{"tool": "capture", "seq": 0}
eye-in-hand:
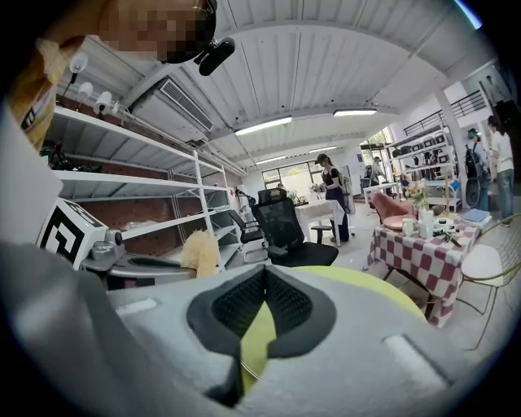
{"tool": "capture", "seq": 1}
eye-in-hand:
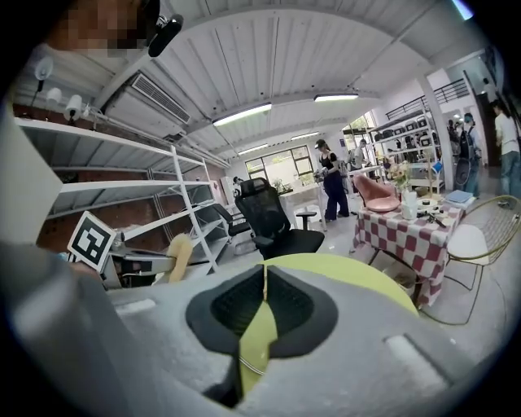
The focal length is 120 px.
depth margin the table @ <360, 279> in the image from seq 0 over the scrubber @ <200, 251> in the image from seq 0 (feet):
0.5
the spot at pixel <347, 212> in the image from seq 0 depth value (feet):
6.1
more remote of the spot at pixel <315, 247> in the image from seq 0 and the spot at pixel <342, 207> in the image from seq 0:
spot at pixel <342, 207> in the image from seq 0
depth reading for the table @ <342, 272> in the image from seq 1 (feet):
1.0
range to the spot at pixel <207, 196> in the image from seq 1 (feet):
8.5
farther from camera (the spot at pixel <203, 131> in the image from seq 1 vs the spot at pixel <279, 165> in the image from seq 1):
spot at pixel <279, 165> in the image from seq 1
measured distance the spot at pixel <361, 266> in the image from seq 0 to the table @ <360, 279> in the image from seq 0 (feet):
4.4
